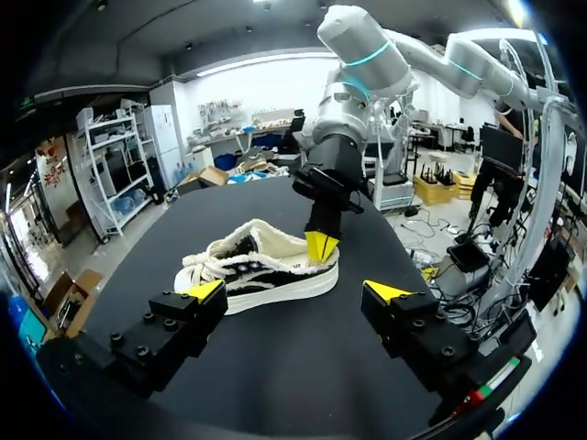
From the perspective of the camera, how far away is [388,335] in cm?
6.8

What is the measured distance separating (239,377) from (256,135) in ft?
15.094

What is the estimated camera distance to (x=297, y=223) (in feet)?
1.460

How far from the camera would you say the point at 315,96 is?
3.932 m

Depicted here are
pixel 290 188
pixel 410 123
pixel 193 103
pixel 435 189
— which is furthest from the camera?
pixel 193 103

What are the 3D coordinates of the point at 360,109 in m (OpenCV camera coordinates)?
(0.110, -0.178, 0.279)

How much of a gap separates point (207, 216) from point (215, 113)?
4676mm

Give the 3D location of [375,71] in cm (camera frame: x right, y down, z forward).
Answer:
(11.3, -20.3, 20.0)

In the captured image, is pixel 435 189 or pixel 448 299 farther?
pixel 435 189

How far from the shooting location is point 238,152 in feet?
14.391

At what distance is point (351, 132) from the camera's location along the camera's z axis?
27.4 centimetres

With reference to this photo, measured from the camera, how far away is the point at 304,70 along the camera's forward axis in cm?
363.6

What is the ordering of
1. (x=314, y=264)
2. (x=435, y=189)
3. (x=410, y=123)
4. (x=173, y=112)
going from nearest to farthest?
(x=314, y=264)
(x=410, y=123)
(x=435, y=189)
(x=173, y=112)

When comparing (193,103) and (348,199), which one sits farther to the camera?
(193,103)

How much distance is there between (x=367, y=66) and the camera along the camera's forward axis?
198 millimetres

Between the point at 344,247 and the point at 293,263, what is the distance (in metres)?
0.104

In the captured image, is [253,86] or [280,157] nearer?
[280,157]

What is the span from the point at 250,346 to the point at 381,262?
0.244 meters

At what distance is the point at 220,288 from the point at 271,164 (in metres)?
1.360

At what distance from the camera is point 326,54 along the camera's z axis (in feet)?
11.011

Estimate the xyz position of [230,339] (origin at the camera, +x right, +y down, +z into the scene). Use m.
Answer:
(-0.086, 0.166, 0.210)

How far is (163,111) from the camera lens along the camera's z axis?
300.9 cm

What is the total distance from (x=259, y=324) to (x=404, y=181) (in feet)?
6.173
